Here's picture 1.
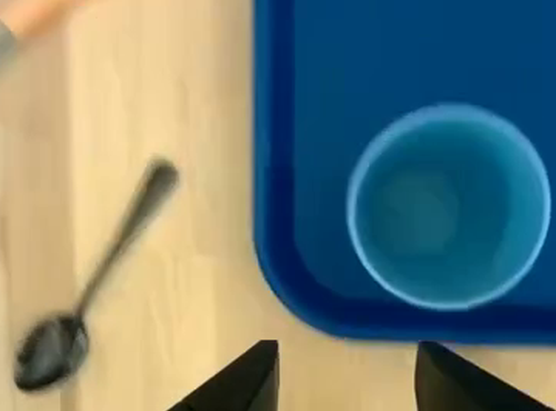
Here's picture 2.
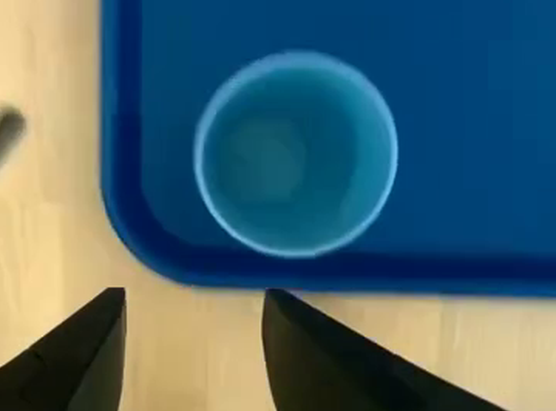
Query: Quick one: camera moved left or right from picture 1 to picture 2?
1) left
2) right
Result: 2
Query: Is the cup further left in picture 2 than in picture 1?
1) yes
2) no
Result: 1
